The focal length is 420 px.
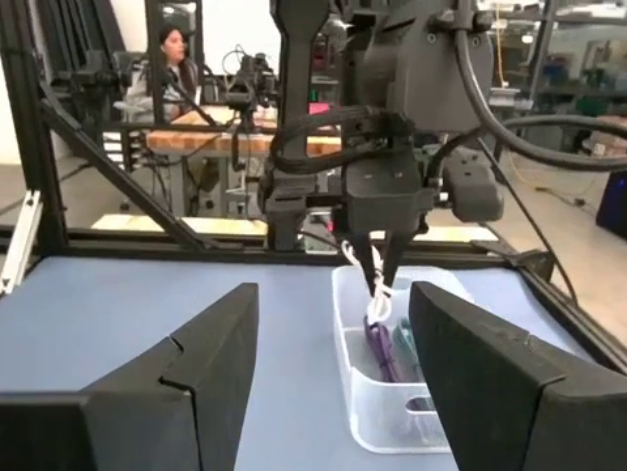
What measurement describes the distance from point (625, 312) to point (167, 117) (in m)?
2.391

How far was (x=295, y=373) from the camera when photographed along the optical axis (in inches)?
17.18

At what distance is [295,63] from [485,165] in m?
0.317

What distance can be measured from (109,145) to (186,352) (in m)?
1.876

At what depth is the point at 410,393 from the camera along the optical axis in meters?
0.323

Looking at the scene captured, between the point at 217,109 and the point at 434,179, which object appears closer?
the point at 434,179

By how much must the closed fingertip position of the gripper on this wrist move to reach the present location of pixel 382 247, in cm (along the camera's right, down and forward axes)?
(5.0, -0.7, 25.3)

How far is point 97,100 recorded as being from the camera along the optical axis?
169.5cm

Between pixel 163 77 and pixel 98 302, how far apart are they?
1731 mm

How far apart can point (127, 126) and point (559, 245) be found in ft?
8.996

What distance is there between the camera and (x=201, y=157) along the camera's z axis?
1765 millimetres

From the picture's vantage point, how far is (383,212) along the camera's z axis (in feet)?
0.923

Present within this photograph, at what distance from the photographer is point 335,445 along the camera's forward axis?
1.174ft

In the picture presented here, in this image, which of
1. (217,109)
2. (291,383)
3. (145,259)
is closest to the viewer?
(291,383)

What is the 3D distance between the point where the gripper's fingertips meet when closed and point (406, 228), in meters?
0.188

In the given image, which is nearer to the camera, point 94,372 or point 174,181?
point 94,372

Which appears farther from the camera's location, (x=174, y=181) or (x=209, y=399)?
(x=174, y=181)

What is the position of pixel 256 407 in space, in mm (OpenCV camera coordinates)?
(-53, 159, 393)

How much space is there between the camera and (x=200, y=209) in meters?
1.900

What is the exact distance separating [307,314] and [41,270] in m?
0.396

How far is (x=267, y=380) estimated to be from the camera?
426mm

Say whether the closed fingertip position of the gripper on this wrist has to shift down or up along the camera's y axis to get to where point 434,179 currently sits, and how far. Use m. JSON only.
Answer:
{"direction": "up", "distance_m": 0.056}

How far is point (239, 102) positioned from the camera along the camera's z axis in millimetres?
1599

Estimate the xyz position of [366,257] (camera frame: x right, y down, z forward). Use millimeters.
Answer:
(44, 18, 359)

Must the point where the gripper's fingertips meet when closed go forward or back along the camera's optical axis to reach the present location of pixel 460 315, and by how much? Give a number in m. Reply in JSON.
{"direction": "back", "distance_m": 0.024}

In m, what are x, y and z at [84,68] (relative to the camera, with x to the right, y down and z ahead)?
(-0.941, -0.684, 1.702)

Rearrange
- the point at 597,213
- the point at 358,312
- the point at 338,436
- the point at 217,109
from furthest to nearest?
1. the point at 597,213
2. the point at 217,109
3. the point at 358,312
4. the point at 338,436
